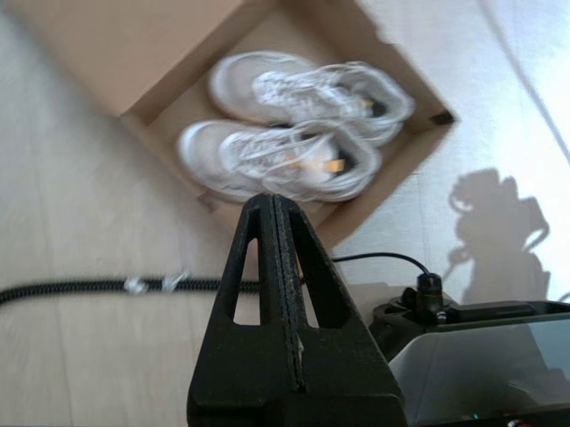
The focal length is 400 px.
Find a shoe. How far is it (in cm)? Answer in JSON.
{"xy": [270, 89], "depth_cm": 58.7}
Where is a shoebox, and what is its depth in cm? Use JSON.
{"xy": [137, 49], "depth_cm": 52.9}
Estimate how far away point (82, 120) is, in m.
0.611
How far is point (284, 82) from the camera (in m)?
0.590
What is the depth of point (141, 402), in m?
0.643
